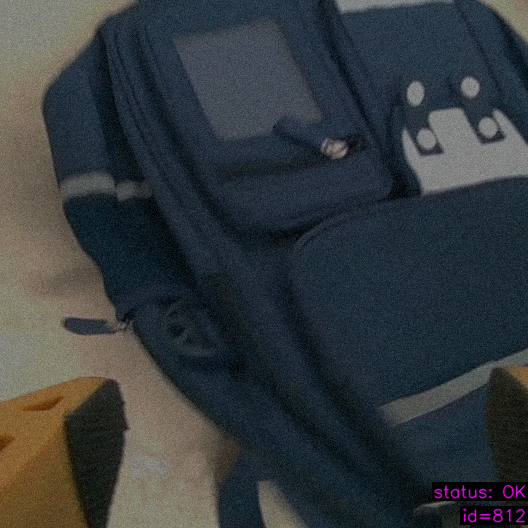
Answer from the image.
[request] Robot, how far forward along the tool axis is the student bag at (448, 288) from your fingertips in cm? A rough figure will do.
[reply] 17
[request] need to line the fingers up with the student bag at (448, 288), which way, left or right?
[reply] right
